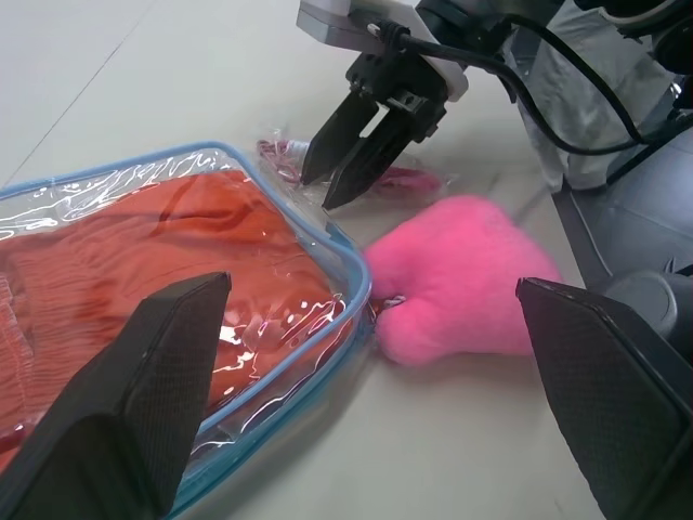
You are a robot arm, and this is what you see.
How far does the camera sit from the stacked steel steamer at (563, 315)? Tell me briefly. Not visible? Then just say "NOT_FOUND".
NOT_FOUND
At what distance from the camera does the spot at pixel (236, 499) appear? Tell me briefly.
7.4 inches from the camera.
Please report the distance between the lens and the pink plush heart at (461, 282). Tell me briefly. Not visible? Then just say "NOT_FOUND".
The pink plush heart at (461, 282) sits about 8.3 inches away.
the depth at the spot at pixel (513, 255)? Tell me briefly.
It's 8.3 inches away.
